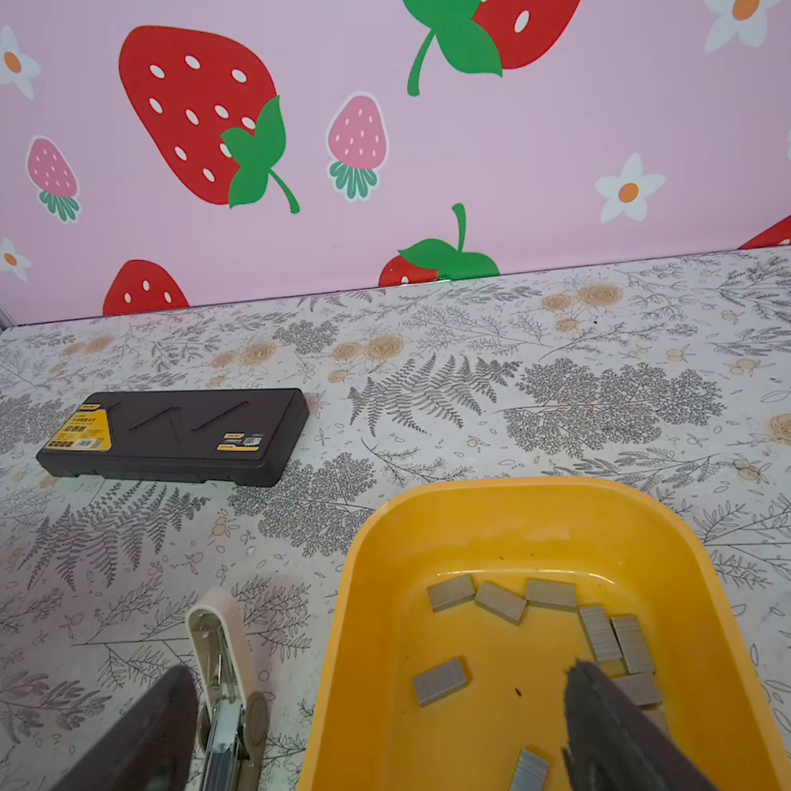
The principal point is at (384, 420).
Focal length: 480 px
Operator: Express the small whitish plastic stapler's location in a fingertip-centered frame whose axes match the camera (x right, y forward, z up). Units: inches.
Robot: (-2.9, 6.0, -3.5)
